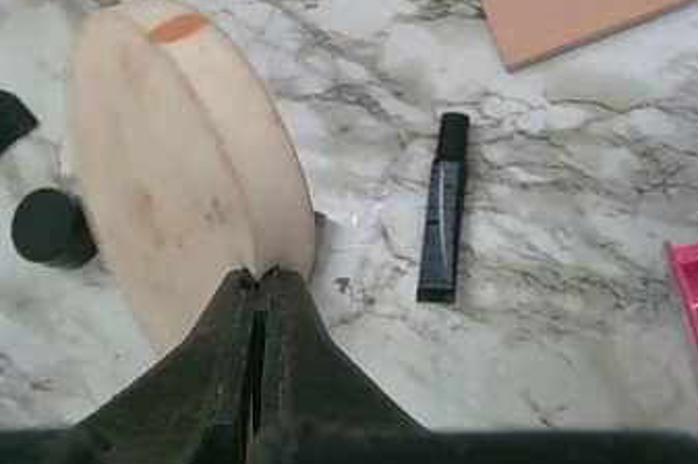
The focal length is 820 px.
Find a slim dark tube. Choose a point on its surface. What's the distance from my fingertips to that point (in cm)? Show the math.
Where the fingertips would meet: at (272, 290), depth ≈ 14.9 cm
Slim dark tube: at (438, 272), depth ≈ 40.5 cm
Forward = object depth − fingertip depth = 40.5 − 14.9 = 25.6 cm
Right of the fingertips ≈ 7.2 cm
Down from the fingertips ≈ 2.5 cm
Total distance = √(forward² + right² + down²) = √(25.6² + 7.2² + 2.5²) = 26.7 cm
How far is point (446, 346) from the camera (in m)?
0.410
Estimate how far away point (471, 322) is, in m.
0.409
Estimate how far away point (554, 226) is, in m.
0.405
